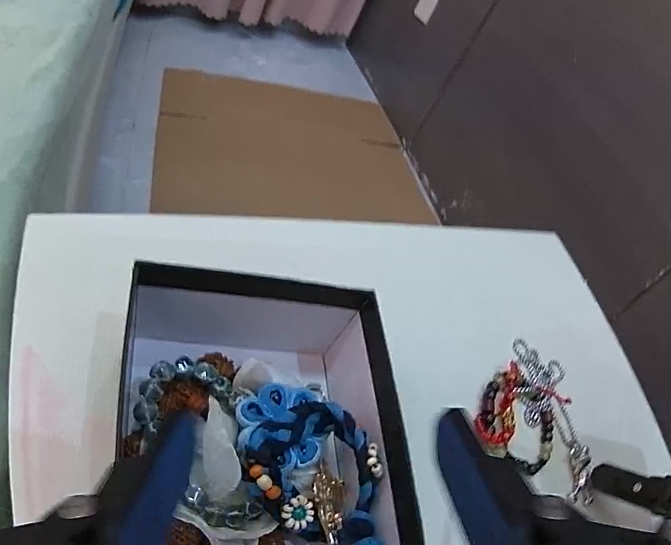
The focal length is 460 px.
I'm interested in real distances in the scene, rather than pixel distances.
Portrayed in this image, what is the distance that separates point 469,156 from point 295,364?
0.934m

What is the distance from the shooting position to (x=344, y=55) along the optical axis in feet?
5.227

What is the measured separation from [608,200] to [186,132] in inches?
35.34

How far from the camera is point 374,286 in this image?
0.287 metres

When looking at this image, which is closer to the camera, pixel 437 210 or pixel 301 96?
pixel 437 210

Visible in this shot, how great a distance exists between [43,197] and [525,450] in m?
0.368

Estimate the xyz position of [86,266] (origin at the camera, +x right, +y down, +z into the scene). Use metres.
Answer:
(-0.129, -0.004, 0.216)

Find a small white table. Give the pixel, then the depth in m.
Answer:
(495, 282), 0.336 m

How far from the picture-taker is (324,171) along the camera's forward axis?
3.564 feet

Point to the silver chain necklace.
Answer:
(533,376)

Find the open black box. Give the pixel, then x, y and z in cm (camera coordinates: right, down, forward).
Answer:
(384,375), at (2.0, 4.1, 18.3)

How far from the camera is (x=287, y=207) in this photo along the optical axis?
0.960 metres

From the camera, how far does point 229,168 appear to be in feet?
3.199

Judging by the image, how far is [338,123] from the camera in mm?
1250

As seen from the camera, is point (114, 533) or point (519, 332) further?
point (519, 332)

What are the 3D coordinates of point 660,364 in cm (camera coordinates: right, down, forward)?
(51.7, 13.7, 58.7)

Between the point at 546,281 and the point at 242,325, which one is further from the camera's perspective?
the point at 546,281

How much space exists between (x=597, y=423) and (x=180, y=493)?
0.305 meters

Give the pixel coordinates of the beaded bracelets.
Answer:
[503,412]

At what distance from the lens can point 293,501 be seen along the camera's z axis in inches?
6.11

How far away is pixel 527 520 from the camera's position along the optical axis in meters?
0.070
